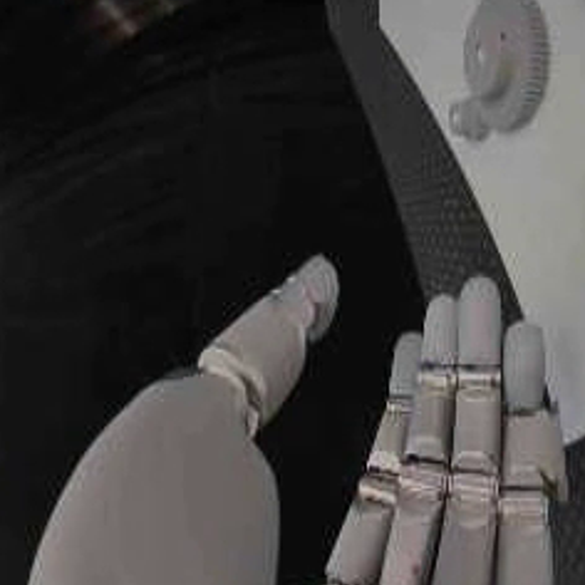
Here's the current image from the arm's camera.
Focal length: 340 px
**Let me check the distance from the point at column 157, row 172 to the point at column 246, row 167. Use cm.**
30.4 centimeters

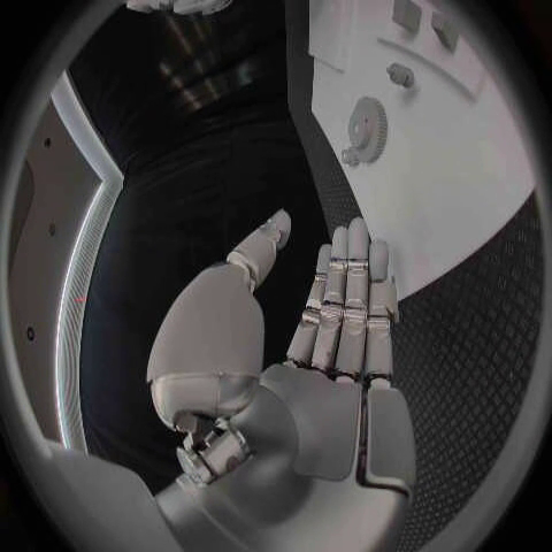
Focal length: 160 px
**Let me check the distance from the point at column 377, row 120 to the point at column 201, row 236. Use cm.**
80.6 centimeters

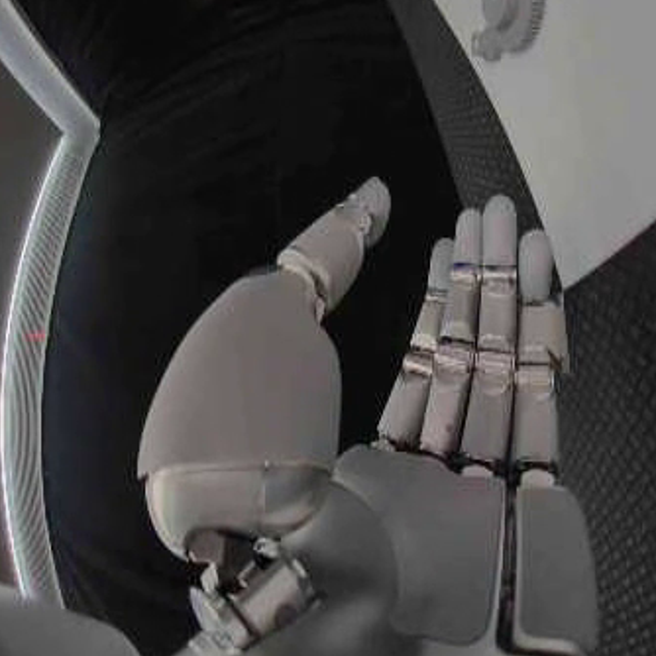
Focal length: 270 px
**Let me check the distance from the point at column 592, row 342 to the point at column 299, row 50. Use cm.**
124.0 centimeters

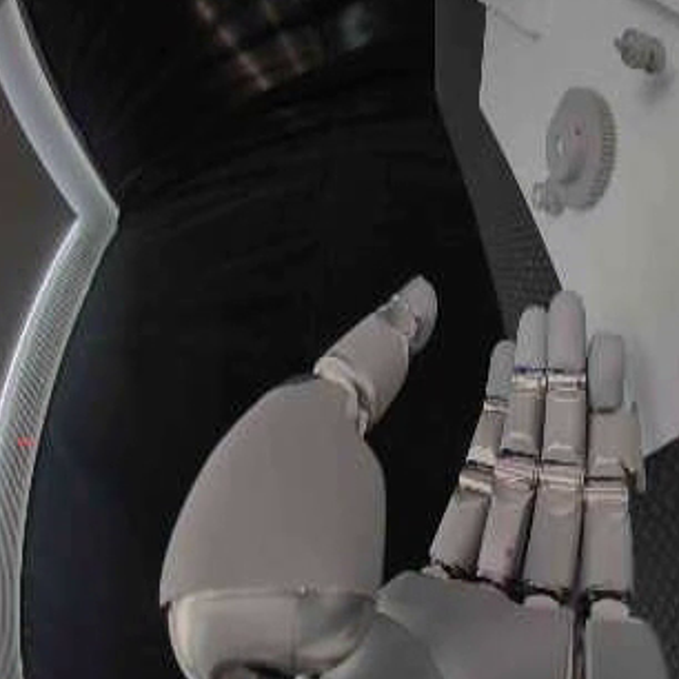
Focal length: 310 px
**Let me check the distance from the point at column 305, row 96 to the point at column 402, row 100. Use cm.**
42.5 centimeters

